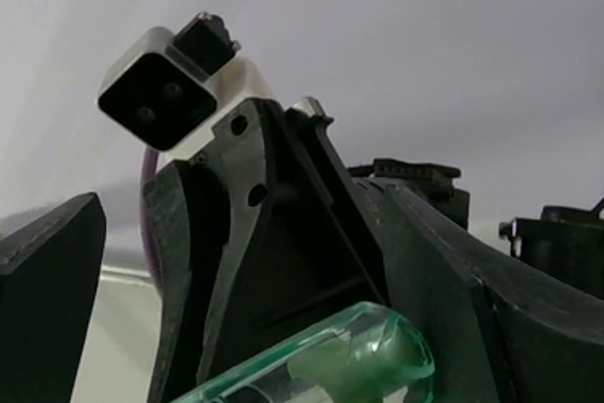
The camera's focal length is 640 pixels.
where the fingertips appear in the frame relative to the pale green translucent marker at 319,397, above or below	above
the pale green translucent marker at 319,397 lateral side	right
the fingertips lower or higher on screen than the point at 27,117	lower
